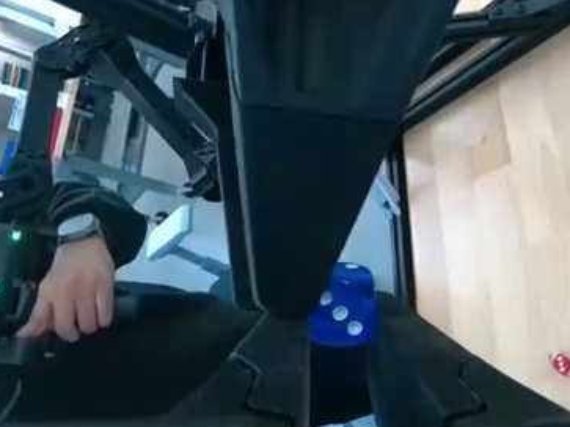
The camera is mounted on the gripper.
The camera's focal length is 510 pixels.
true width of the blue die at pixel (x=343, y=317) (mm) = 11
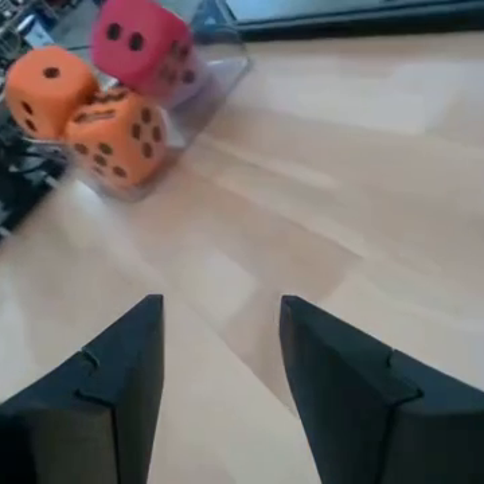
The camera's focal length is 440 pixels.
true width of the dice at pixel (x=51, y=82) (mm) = 84
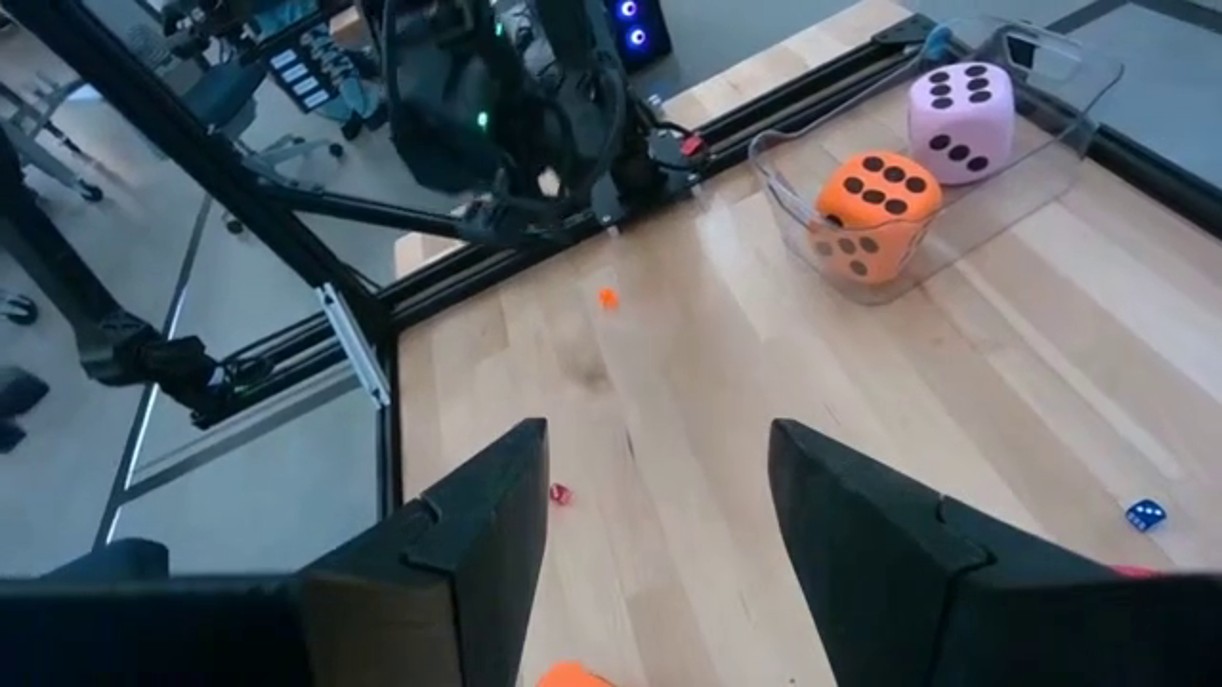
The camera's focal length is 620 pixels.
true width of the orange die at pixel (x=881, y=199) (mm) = 89
